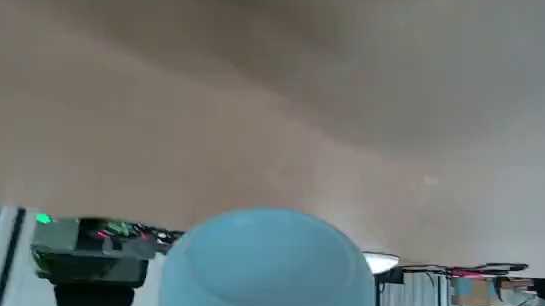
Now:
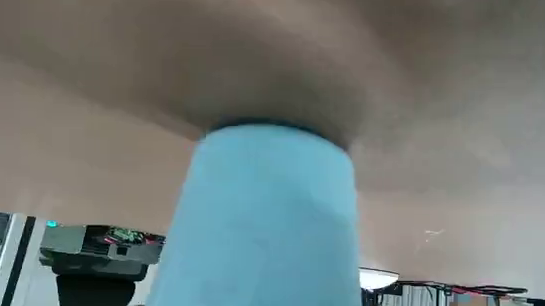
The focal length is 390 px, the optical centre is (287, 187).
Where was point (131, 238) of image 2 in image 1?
[126, 232]
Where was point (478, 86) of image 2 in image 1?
out of view
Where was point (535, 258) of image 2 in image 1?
[534, 218]
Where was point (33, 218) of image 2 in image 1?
[24, 211]
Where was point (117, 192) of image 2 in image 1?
[104, 161]
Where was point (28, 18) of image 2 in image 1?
out of view
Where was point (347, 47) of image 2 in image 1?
out of view
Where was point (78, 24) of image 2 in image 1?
out of view
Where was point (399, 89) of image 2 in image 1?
out of view
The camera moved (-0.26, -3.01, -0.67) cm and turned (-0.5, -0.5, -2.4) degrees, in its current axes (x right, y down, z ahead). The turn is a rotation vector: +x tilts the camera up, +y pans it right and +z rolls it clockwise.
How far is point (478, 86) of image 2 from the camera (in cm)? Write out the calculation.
In image 1: out of view, so can't triangulate
Estimated depth ~ 8.6 cm
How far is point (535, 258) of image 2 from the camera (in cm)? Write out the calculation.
In image 1: (534, 218)
Lens distortion: small
Without the rotation = (534, 218) rotated by (0.5, 0.5, 2.4) degrees = (537, 225)
Disparity in y = 225 - 258 = -33 px
Pixels from centre = 225 - 187 = 38 px
Depth = (focal length * move down - pixels from centre * move ahead) / disparity = (390 * (-3.01) - 38 * (-0.67)) / (-33) = (-1173.9 - (-25.46)) / (-33) = -1148.44 / (-33) = 34.8 cm
